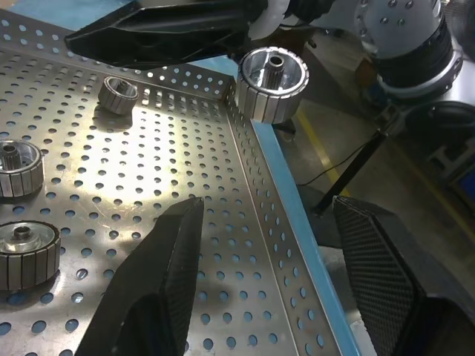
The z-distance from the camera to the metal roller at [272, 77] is 5.9 in.
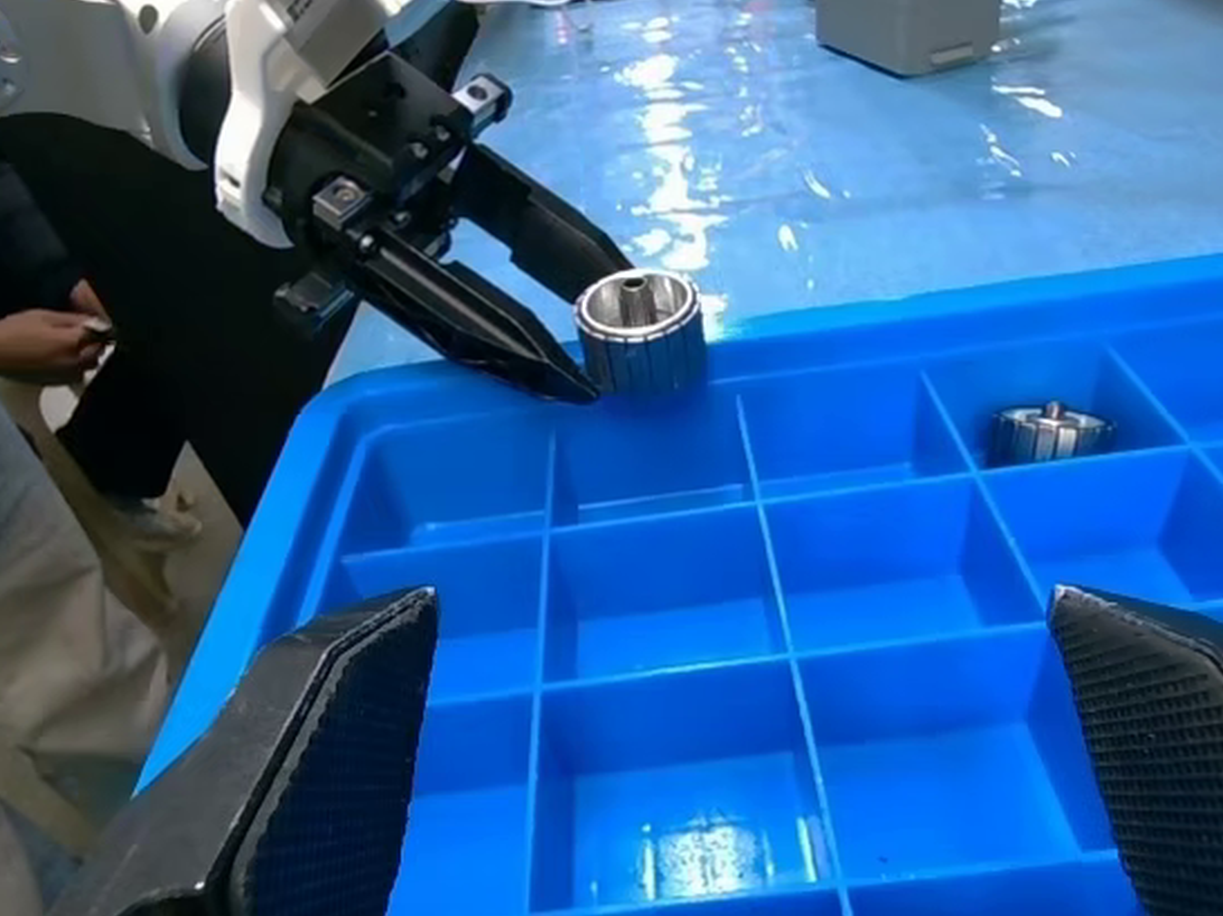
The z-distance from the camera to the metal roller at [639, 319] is 9.1 in.
